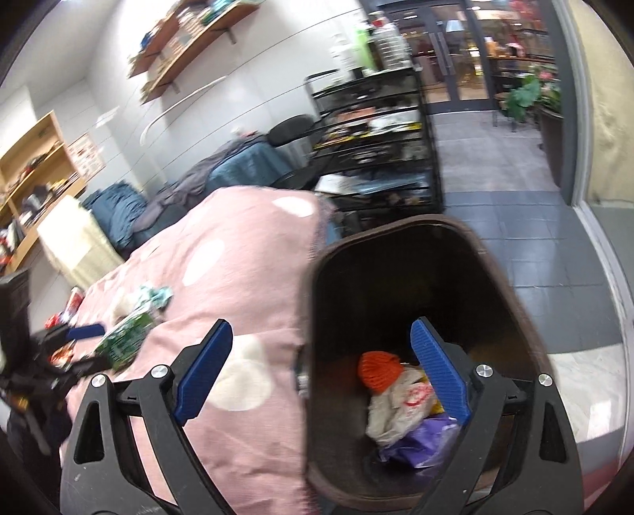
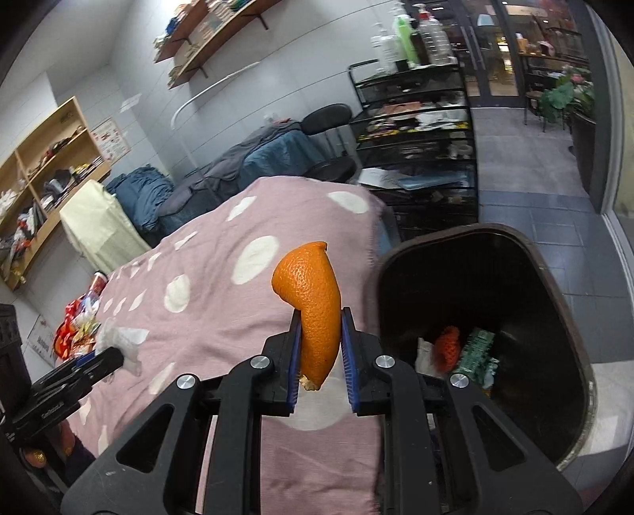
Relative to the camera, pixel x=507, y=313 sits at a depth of 272 millimetres.
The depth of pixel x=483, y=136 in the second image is 1960 millimetres.
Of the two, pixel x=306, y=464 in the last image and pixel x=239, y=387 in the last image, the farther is pixel x=306, y=464 in the last image.
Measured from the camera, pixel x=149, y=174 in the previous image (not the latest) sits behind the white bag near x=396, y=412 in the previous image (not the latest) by 1862 millimetres.
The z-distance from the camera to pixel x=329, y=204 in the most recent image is 351 millimetres.
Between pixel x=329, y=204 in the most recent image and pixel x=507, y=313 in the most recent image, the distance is 313 millimetres.
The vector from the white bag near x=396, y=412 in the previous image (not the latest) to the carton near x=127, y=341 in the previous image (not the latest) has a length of 395 millimetres.
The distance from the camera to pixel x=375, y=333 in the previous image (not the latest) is 424 millimetres.
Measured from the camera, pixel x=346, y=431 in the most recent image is 139 millimetres away.
